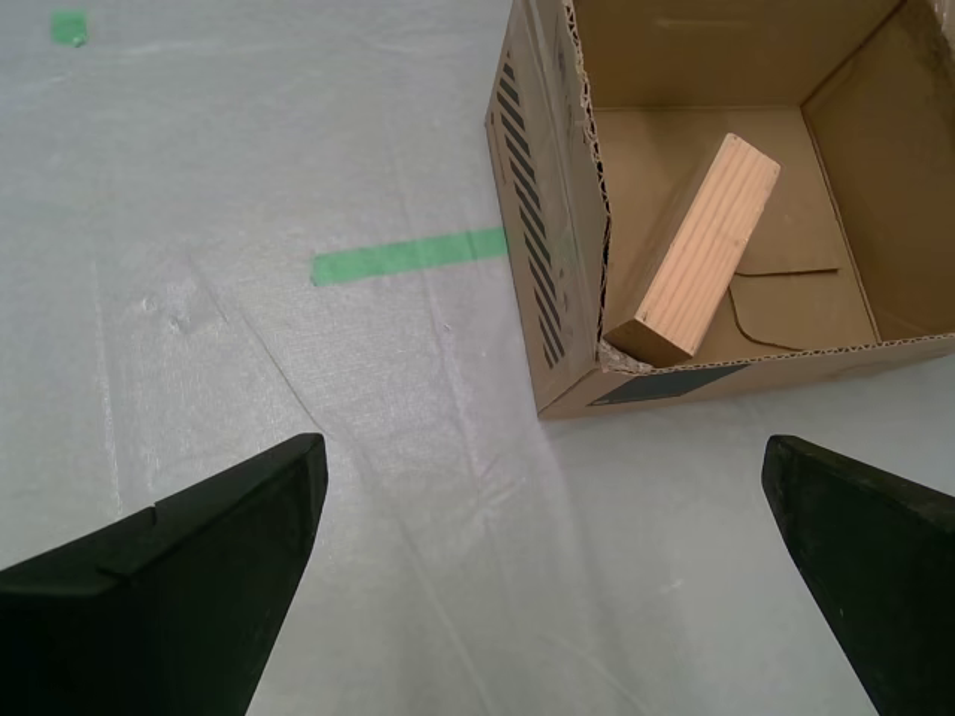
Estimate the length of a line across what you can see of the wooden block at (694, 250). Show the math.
Real size: about 12.8 cm
Edge pixels: (644, 360), (744, 142)
Size in pixels = sqrt((744 - 644)^2 + (360 - 142)^2) = 240 px
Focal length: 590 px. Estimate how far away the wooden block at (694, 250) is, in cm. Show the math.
Distance from the camera = focal length * real size / size in pixels = 590 * 12.8 / 240 = 31.5 cm
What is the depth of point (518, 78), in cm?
28.8
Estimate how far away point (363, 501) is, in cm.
29.6
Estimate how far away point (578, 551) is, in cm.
30.4
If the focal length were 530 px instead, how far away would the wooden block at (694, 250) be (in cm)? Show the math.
Distance from the camera = focal length * real size / size in pixels = 530 * 12.8 / 240 = 28.3 cm
